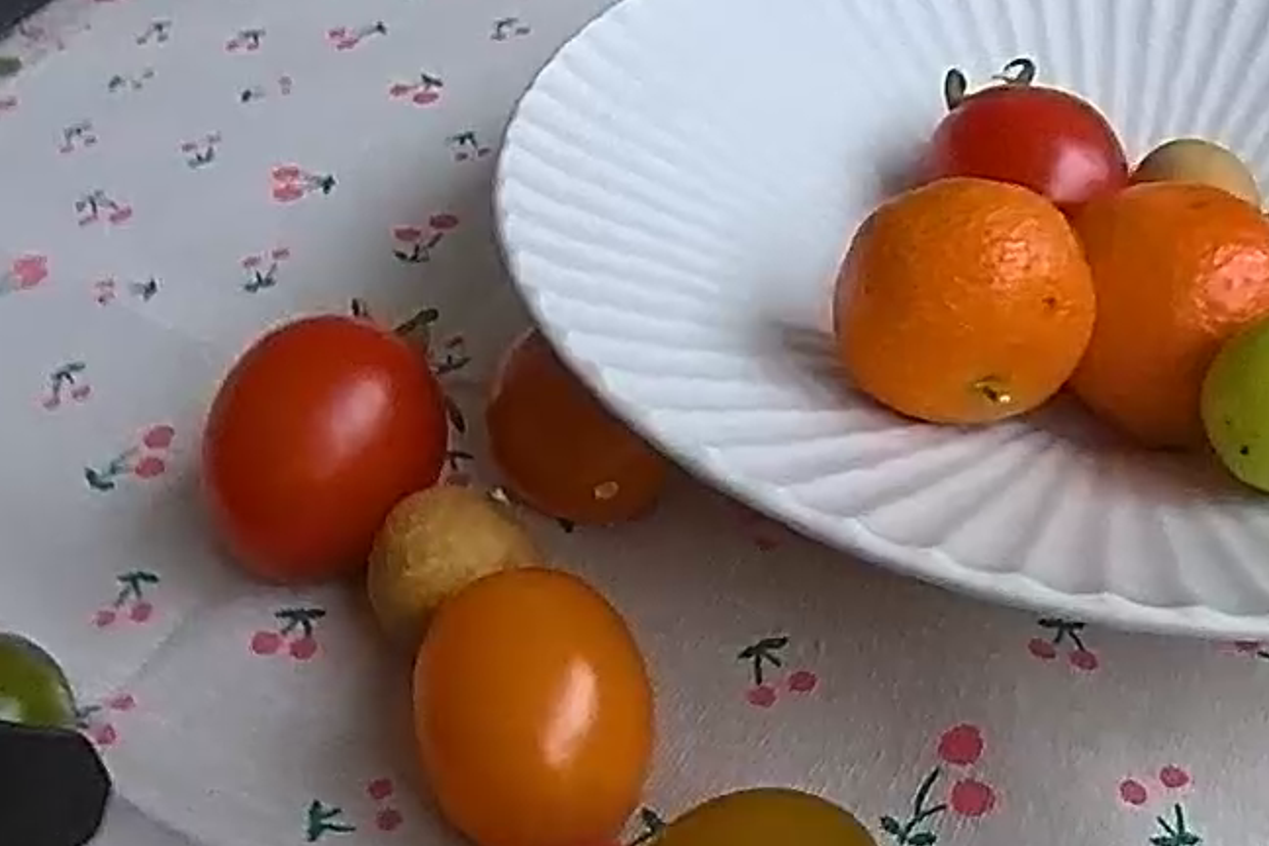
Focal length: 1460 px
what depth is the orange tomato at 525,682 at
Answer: Roughly 17.7 centimetres.
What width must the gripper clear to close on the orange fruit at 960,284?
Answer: Looks like 3.7 centimetres.
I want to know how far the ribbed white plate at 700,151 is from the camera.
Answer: Roughly 25.6 centimetres from the viewpoint.
